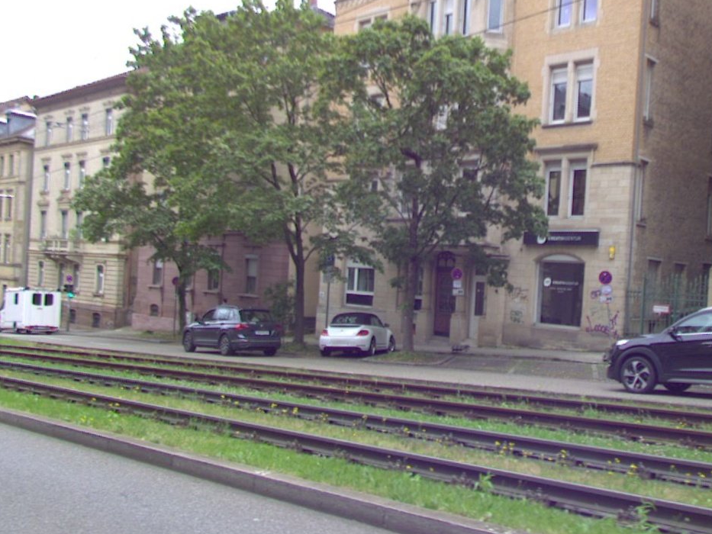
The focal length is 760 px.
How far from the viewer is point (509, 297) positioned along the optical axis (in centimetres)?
2755

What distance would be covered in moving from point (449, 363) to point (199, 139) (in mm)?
12485

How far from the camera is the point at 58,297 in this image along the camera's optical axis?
46605 millimetres

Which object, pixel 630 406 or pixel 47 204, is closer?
pixel 630 406

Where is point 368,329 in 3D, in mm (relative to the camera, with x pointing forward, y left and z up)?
(25392, -478, -2002)

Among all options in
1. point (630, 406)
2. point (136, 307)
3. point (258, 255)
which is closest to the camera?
point (630, 406)

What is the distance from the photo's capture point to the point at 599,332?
2476 cm

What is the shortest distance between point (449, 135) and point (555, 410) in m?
12.5

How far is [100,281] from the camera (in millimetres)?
52842

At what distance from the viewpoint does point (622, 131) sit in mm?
24511

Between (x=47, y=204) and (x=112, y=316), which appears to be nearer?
(x=112, y=316)

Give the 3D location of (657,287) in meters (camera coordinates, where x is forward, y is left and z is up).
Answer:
(25.97, -10.67, -0.70)

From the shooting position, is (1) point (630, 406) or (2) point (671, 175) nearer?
(1) point (630, 406)

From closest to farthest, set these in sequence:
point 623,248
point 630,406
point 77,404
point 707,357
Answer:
1. point 630,406
2. point 77,404
3. point 707,357
4. point 623,248

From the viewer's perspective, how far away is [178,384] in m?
13.0

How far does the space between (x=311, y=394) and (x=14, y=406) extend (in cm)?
442

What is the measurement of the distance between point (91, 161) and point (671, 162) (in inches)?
1606

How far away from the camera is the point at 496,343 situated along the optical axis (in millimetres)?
27529

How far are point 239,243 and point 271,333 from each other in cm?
1694

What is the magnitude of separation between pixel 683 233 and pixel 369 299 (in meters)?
13.3

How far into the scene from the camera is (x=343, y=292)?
34.5 m

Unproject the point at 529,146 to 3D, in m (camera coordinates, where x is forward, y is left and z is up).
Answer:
(21.62, -5.03, 3.37)

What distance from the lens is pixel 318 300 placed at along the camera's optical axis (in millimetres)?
39287
